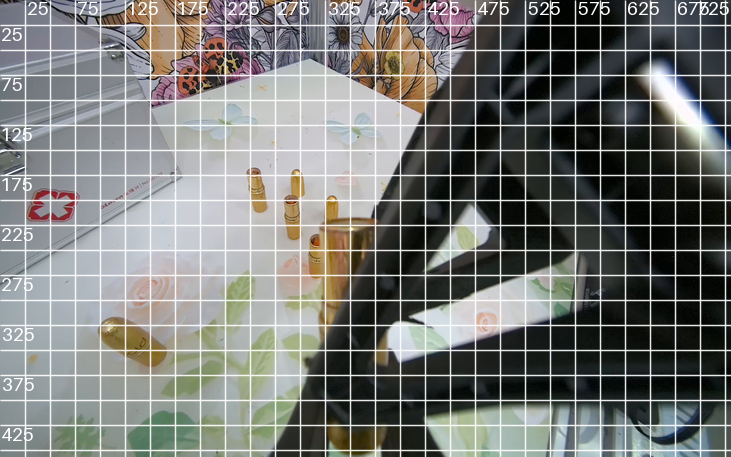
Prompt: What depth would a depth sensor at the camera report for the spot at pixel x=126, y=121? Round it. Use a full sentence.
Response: Looking through the camera, the spot at pixel x=126, y=121 is about 29 centimeters away.

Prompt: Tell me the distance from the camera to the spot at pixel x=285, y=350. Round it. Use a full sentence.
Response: The scene depth at the spot at pixel x=285, y=350 is 25 centimeters.

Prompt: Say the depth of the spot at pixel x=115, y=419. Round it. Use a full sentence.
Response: The spot at pixel x=115, y=419 is at a depth of 21 centimeters.

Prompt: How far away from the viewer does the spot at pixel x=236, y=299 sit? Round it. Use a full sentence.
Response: From the look of it, the spot at pixel x=236, y=299 is 28 centimeters from the camera.

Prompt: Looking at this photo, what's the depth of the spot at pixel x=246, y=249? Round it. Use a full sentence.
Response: The camera is separated from the spot at pixel x=246, y=249 by 32 centimeters.

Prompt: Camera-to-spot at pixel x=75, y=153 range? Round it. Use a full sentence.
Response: The spot at pixel x=75, y=153 lies at roughly 26 centimeters from the camera.

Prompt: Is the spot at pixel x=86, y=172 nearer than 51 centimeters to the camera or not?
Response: Yes.

